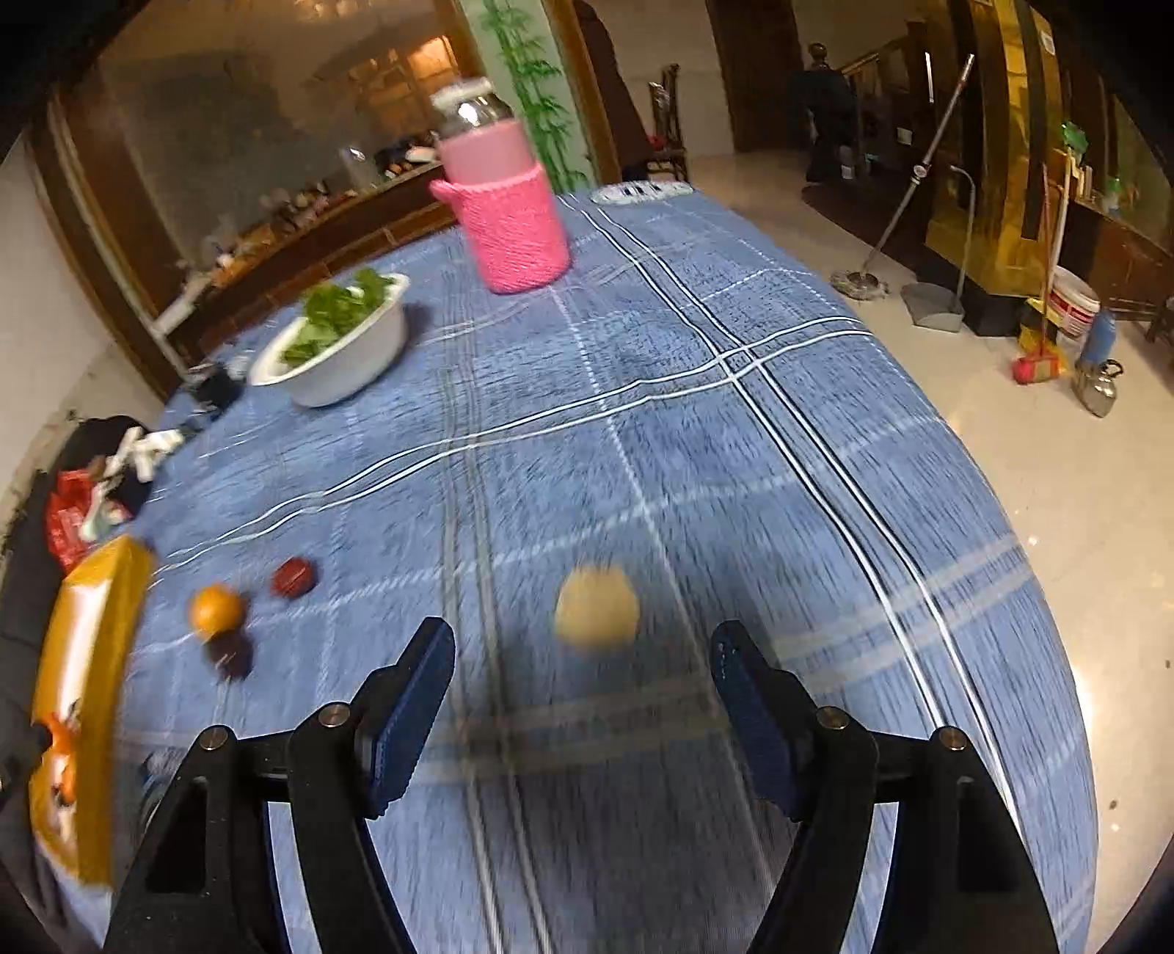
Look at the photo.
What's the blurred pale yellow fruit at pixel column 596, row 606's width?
2.8 cm
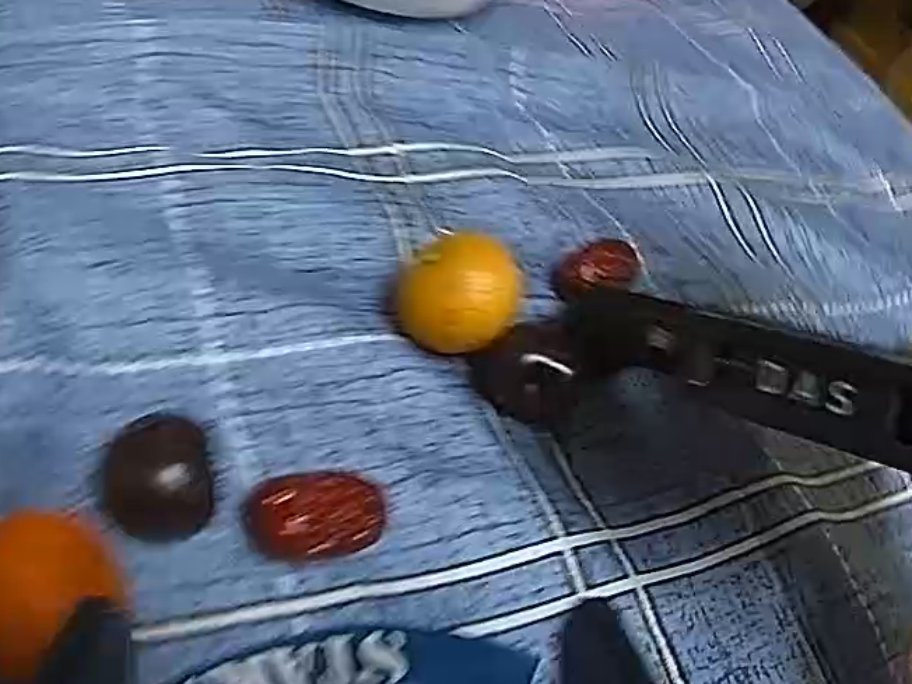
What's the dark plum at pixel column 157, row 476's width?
2.5 cm
